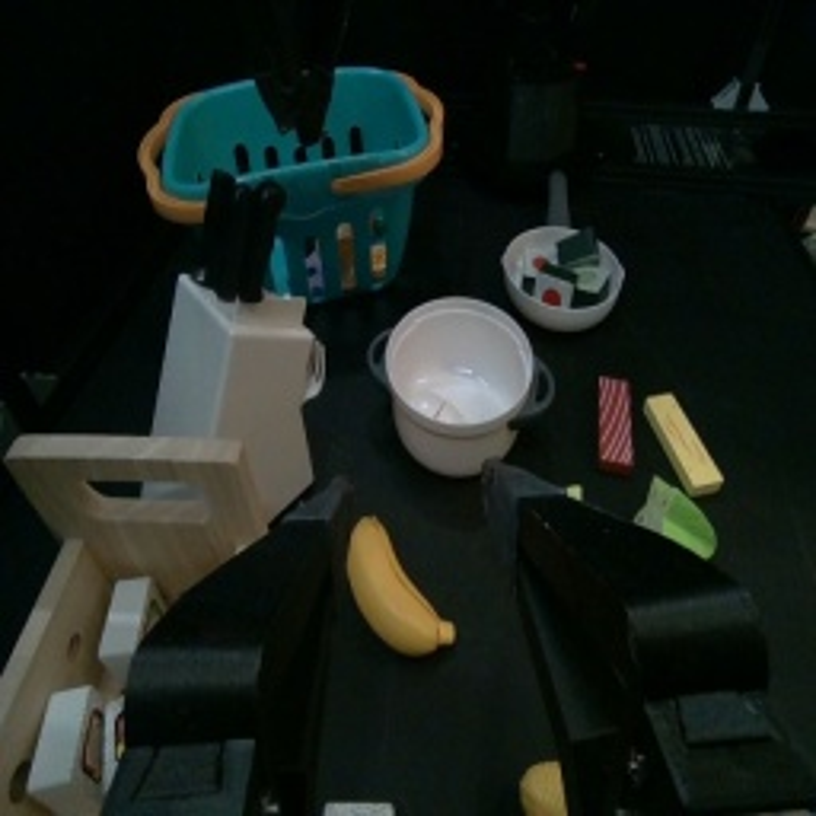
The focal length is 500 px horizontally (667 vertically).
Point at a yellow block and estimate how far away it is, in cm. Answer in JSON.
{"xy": [680, 444], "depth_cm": 40.2}
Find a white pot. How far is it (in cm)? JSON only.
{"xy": [460, 374], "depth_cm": 45.0}
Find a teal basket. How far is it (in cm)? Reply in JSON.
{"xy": [345, 221], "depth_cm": 47.7}
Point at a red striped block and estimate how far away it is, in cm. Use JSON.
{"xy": [616, 451], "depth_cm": 40.1}
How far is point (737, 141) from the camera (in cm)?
70.2
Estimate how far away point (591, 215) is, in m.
0.611
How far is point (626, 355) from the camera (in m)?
0.476
